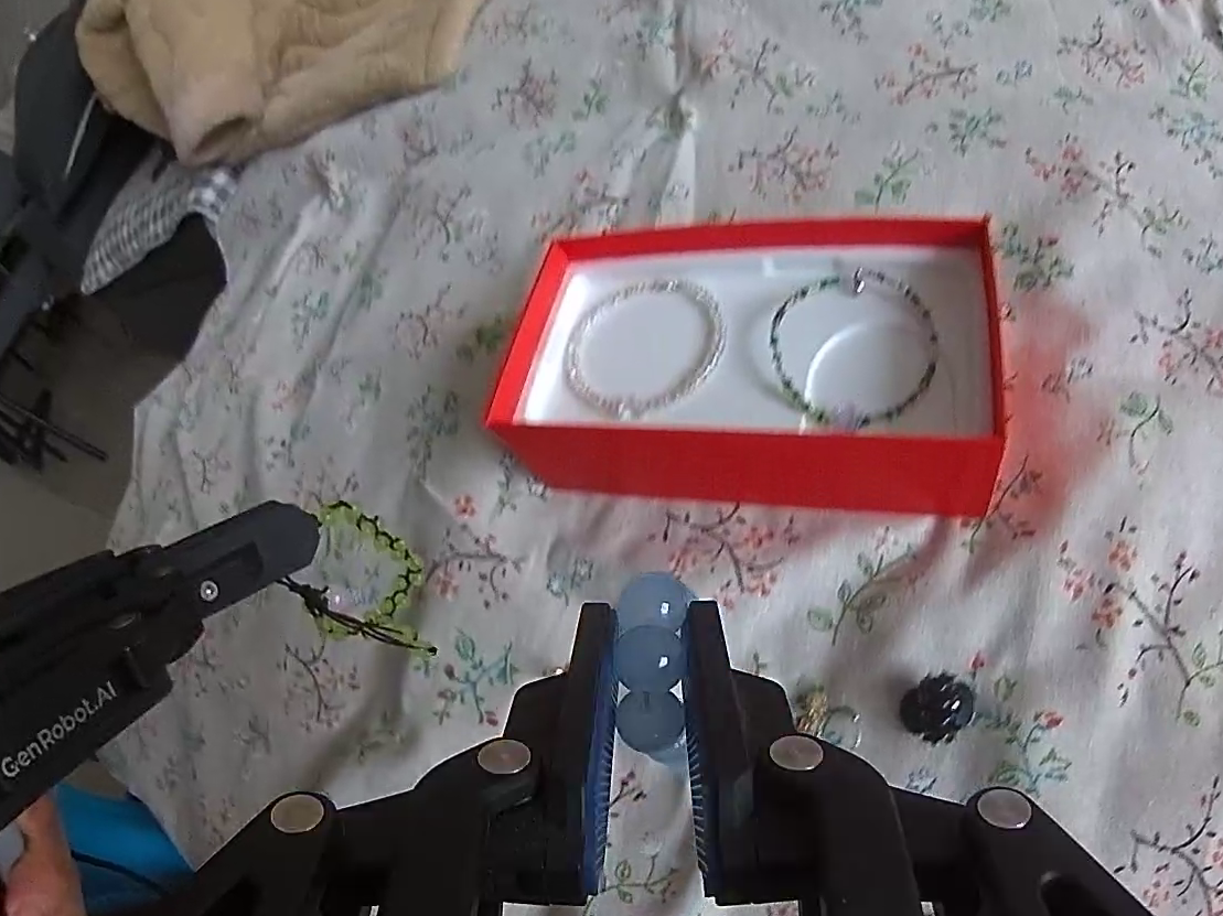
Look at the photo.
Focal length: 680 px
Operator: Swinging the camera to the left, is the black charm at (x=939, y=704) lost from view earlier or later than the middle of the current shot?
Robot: Earlier.
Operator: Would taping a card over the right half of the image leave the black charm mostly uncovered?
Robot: No.
